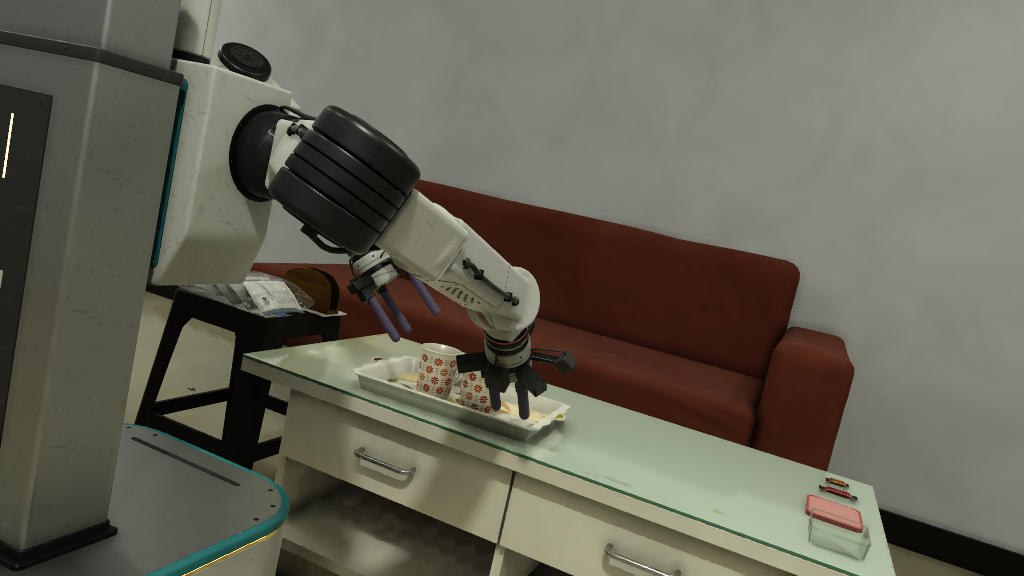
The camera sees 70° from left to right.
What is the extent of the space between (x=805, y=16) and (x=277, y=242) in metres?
2.336

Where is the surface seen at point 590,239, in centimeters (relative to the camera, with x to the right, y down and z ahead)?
(27.2, -16.8, 254.9)

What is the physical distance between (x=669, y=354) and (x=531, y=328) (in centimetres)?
138.7

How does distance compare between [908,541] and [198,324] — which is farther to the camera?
[198,324]

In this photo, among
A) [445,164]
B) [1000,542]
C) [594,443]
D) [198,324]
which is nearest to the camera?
[594,443]

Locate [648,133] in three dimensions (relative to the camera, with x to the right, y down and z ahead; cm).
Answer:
(49.8, -56.4, 268.7)

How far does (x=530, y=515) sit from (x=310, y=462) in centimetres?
44.7

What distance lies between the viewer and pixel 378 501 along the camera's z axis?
1621 mm

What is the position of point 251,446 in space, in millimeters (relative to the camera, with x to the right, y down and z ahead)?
(-555, 338, 1569)

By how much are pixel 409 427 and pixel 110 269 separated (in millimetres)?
553

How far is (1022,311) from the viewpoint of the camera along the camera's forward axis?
88.91 inches

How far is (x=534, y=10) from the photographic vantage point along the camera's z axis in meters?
2.847

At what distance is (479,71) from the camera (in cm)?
294.1

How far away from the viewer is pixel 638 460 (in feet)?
4.235

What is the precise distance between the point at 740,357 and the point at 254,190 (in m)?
1.770

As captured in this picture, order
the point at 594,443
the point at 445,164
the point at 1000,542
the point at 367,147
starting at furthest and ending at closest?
the point at 445,164, the point at 1000,542, the point at 594,443, the point at 367,147

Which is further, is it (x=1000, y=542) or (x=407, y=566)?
(x=1000, y=542)

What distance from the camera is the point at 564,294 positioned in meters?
2.590

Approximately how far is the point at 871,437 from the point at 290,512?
6.178 feet

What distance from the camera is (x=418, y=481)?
130.0 centimetres

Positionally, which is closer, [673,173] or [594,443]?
[594,443]

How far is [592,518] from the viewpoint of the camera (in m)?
1.179

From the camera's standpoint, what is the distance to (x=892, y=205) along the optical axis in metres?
2.388
